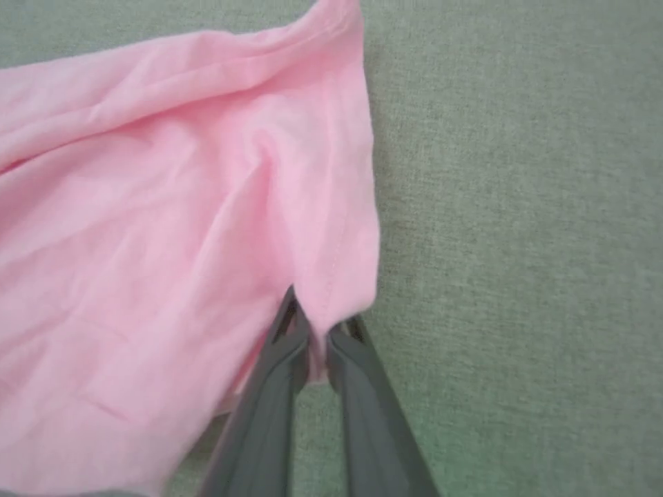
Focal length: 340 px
**Question:** the depth at the surface at column 108, row 463 in mm?
**Answer:** about 96 mm

**Question:** Distance from the surface at column 126, row 468 to the surface at column 255, row 57 in mm?
**Answer:** about 154 mm

**Question:** Which of the surface at column 255, row 57 and the surface at column 126, row 468 is the camera farther from?
**Answer:** the surface at column 255, row 57

**Question:** I want to know how far the surface at column 498, row 219 is from the camera. [mm]
**Answer:** about 133 mm

**Question:** How distant is the surface at column 174, row 23 from the surface at column 501, row 50 in mm?
**Answer:** about 173 mm

**Question:** What is the depth separation between the surface at column 638, row 429 and the surface at column 174, row 23, the farther of the two in mm?
**Answer:** about 70 mm

